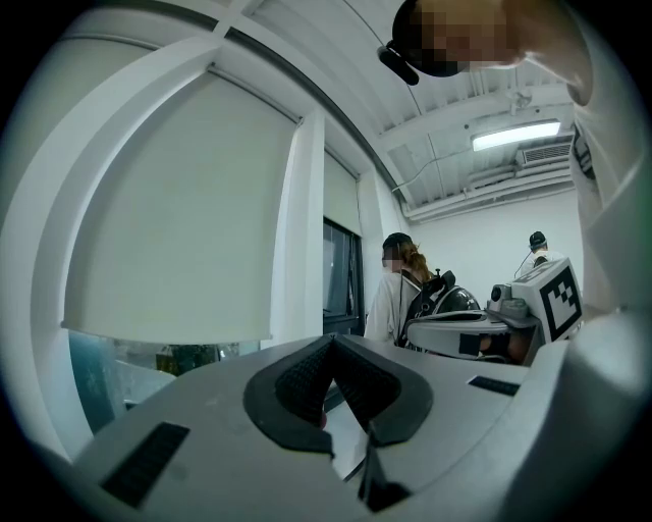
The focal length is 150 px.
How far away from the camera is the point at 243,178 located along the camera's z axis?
59.6 cm

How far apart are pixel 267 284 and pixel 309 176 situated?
52.8 cm

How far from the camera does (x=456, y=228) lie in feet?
7.032

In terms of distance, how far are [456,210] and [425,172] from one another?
3.039 ft

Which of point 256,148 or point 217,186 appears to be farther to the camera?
point 256,148

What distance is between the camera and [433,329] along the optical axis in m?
0.120

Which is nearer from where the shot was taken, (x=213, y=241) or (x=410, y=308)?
(x=213, y=241)

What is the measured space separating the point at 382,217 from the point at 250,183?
1.117m

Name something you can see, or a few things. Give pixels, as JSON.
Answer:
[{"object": "window", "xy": [107, 379]}, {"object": "roller blind", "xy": [172, 203]}]

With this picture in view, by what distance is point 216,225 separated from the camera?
19.17 inches

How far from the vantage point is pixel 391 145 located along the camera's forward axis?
4.484ft

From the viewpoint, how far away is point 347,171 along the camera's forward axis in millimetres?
1475

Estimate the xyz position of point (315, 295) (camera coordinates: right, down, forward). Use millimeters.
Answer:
(-47, 128, 548)

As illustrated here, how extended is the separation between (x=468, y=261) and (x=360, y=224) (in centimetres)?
200.4

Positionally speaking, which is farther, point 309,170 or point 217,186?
point 309,170

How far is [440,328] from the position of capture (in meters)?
0.116

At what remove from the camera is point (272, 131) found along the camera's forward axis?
764mm

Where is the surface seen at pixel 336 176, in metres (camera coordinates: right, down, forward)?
(0.076, -0.741, 1.273)
